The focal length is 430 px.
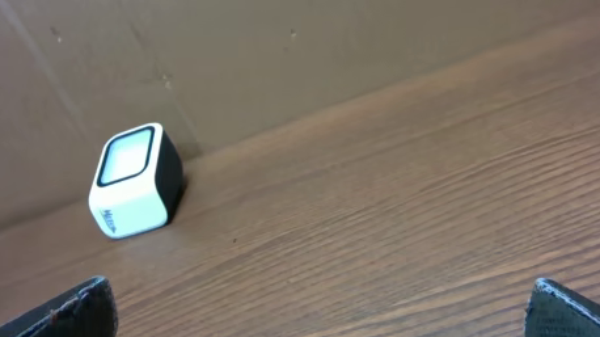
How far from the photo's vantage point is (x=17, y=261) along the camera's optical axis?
0.588 metres

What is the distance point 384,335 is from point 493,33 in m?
0.488

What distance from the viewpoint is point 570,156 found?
36.3 cm

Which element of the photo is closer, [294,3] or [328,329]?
[328,329]

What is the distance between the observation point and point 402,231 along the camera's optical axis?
14.40 inches

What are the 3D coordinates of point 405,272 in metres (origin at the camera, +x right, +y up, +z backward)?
(0.082, -0.079, -0.329)

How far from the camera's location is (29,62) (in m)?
0.586

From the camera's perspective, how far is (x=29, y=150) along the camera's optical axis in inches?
25.57

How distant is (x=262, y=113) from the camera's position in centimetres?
63.9

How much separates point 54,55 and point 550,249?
2.047 ft

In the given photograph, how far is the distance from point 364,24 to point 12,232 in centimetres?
62.1

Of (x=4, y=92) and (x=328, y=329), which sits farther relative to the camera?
(x=4, y=92)

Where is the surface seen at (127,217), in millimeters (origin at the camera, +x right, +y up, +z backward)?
(-203, -57, -514)

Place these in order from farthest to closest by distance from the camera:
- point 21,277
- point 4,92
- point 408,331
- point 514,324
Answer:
point 4,92, point 21,277, point 408,331, point 514,324

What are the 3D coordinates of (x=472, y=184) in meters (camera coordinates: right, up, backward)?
(0.157, -0.014, -0.382)

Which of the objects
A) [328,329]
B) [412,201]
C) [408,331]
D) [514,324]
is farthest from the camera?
[412,201]

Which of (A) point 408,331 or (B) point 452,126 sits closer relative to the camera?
(A) point 408,331

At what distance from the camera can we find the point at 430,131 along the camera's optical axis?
0.478 m

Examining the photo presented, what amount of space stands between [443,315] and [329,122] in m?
0.351

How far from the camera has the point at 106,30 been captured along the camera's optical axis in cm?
57.0

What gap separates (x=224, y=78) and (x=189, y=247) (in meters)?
0.258

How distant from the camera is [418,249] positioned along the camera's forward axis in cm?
34.3

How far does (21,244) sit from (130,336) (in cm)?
35.6
